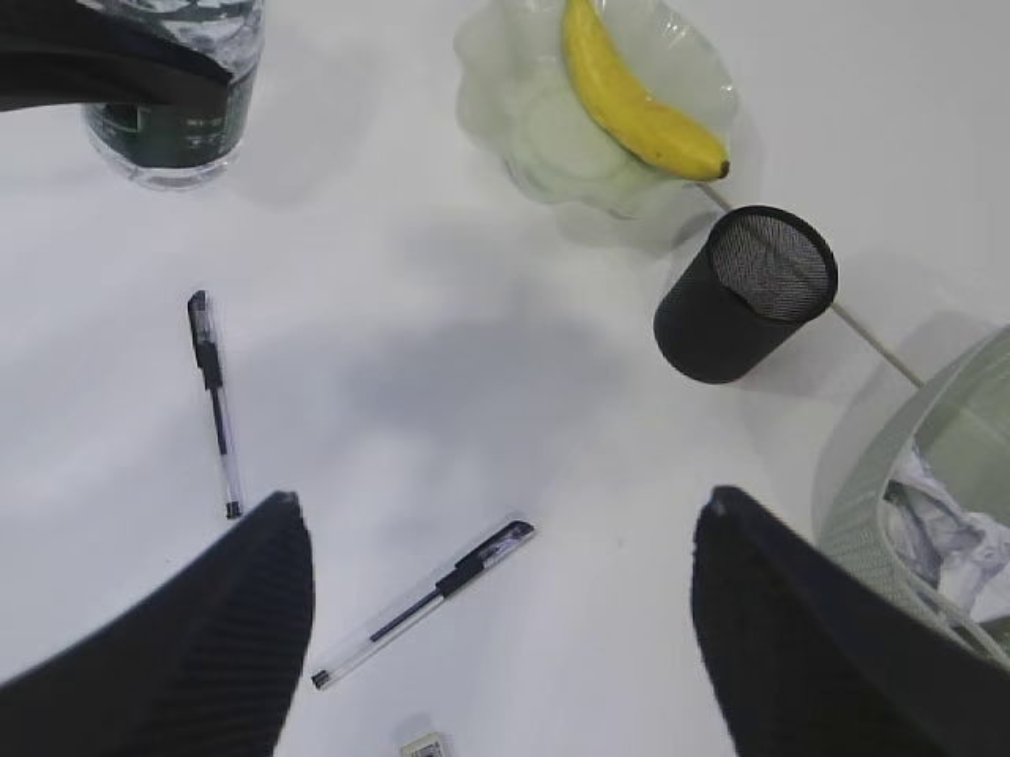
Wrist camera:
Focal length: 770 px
Next: overall length of the pen holder @ (763, 276). I need it in centimetres. Roughly is fine. Digits only. 13
width of the pen holder @ (763, 276) in centimetres? Roughly is fine. Digits only. 8
